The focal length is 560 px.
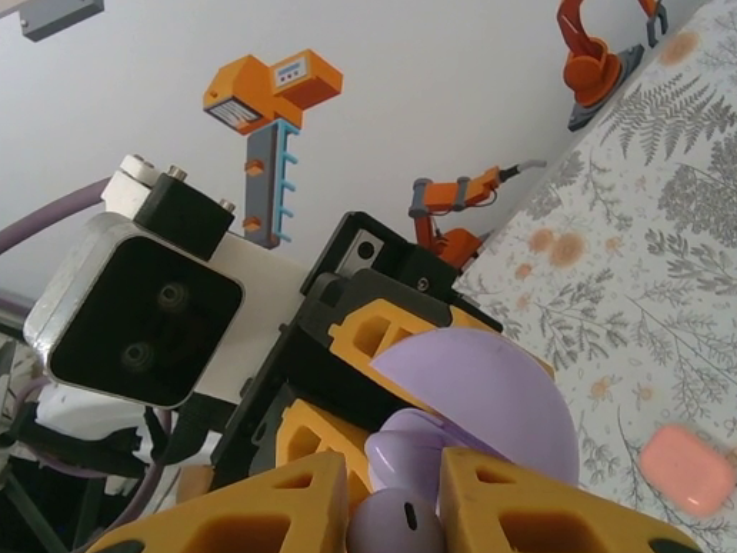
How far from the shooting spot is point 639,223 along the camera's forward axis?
510 mm

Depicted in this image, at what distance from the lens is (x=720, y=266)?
429 millimetres

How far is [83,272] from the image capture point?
0.141m

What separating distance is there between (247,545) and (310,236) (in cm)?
63.2

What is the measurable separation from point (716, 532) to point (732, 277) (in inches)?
7.28

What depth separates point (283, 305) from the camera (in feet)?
0.623

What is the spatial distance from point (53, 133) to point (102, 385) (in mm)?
527

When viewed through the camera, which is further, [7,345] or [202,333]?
[7,345]

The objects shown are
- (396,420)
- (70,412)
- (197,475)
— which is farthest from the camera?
(197,475)

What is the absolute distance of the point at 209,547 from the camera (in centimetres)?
7.1

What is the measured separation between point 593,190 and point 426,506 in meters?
0.553

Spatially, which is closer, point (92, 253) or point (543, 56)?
point (92, 253)

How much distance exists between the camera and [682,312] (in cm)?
43.9

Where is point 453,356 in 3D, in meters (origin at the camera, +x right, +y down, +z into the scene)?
(0.015, 0.014, 0.098)

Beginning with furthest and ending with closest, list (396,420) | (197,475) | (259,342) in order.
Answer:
(197,475), (259,342), (396,420)

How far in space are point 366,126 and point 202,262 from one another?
516mm

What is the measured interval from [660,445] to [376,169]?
42.4 centimetres

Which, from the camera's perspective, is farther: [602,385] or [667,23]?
[667,23]

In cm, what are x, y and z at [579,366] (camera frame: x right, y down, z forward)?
(18.8, 8.0, 49.4)

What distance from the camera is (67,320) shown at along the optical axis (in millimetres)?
137

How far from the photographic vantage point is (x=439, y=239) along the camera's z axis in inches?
29.27

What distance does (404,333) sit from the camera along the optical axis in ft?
0.479

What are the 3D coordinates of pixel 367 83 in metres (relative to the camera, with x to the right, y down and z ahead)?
(-0.001, -0.212, 0.616)
